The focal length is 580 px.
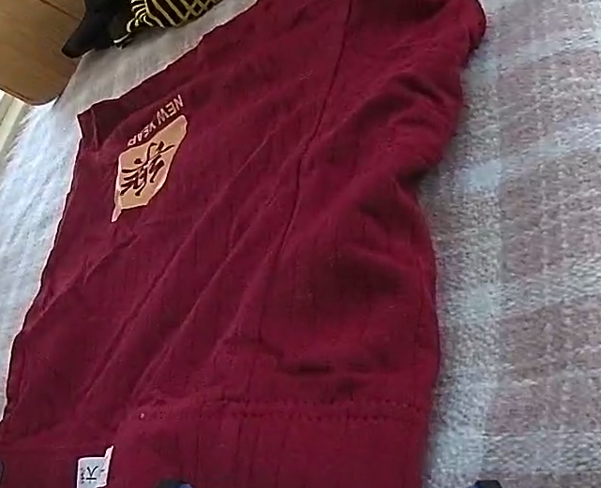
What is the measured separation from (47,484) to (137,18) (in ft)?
0.876

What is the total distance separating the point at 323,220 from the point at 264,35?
124 millimetres

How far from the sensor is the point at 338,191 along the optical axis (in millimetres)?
160

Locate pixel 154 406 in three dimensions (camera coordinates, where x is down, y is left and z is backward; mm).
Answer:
(48, 44, -164)

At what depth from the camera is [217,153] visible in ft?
0.724

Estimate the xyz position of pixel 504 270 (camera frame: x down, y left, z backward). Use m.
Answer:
(0.006, -0.050, -0.137)

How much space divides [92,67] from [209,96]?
210 millimetres

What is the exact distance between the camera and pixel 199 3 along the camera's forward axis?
30.8 centimetres

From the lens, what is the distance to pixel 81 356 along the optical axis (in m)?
0.219

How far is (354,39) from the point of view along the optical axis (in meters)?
0.198

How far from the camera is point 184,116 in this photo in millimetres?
260

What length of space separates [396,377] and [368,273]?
2.7 cm

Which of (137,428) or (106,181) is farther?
(106,181)

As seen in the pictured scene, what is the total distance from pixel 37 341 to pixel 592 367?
214mm

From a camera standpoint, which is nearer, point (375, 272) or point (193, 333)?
point (375, 272)

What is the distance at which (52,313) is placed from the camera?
23.3 centimetres

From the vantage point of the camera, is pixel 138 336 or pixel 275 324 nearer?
pixel 275 324

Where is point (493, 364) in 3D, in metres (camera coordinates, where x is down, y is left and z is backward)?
(0.027, -0.045, -0.127)

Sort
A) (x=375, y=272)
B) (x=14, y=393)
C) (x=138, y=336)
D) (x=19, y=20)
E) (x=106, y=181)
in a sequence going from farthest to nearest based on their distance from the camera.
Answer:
(x=19, y=20)
(x=106, y=181)
(x=14, y=393)
(x=138, y=336)
(x=375, y=272)

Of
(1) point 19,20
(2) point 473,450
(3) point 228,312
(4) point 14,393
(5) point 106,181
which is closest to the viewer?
(2) point 473,450

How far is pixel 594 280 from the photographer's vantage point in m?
0.120

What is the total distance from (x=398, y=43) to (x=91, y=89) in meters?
0.271

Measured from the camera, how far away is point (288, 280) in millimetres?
151
